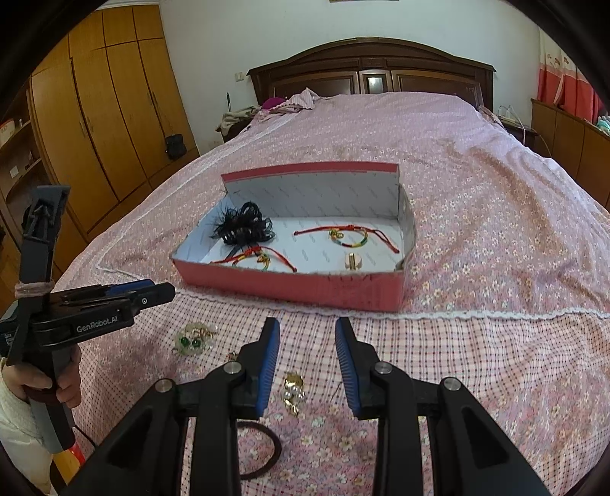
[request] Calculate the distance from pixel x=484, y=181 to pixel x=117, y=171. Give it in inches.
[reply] 88.4
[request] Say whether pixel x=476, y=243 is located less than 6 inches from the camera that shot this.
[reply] No
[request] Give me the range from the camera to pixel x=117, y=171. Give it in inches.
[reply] 53.4
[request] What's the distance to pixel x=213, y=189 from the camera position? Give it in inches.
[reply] 21.1
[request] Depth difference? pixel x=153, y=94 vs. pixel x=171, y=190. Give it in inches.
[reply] 31.1
